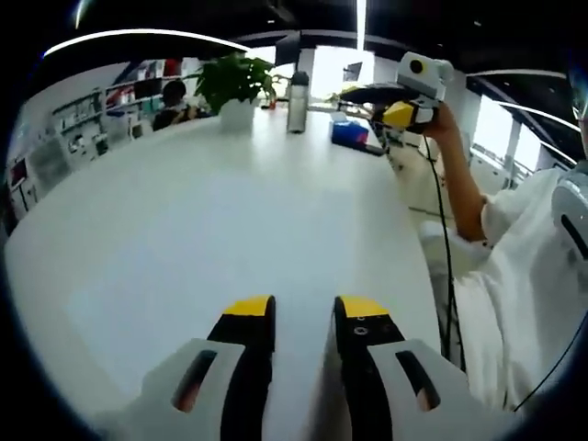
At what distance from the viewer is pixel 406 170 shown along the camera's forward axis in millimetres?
3086

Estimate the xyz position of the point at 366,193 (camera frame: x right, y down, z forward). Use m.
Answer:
(0.106, -0.037, 0.315)

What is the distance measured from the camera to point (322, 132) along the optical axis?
72.4cm

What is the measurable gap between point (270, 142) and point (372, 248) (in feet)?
1.478

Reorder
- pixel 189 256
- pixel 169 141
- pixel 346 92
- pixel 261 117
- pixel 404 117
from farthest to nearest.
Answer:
pixel 261 117
pixel 169 141
pixel 346 92
pixel 404 117
pixel 189 256

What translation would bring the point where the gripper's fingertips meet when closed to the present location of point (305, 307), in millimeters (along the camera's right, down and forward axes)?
(5, 22, 17)

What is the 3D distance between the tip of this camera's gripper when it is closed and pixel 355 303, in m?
0.040

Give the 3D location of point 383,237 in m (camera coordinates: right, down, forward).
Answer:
(0.099, 0.027, 0.223)

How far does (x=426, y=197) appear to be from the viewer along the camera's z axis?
2253 millimetres

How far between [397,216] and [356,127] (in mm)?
467

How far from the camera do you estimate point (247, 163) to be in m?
0.385

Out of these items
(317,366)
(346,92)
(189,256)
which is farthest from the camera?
(346,92)

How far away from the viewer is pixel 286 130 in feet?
2.316

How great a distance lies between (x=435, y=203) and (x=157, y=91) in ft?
17.155

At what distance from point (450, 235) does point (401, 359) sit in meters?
0.434

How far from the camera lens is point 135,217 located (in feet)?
0.676

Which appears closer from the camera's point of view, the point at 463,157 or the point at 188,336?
the point at 188,336

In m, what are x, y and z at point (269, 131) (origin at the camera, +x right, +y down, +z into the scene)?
(-0.126, -0.317, 0.682)

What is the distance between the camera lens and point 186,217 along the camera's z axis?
0.717 ft

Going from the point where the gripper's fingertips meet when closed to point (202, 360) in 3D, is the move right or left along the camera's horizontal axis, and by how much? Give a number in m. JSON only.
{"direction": "left", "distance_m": 0.035}

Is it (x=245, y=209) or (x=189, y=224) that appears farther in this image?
(x=245, y=209)

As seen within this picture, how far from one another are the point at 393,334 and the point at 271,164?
1.214 ft

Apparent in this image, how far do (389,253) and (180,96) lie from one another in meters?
1.865

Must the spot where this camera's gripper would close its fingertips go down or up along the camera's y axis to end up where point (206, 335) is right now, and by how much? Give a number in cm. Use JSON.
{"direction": "down", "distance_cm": 3.7}

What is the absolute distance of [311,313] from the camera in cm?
13.7

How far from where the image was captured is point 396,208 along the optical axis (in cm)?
28.6

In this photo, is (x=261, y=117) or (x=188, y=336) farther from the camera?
(x=261, y=117)
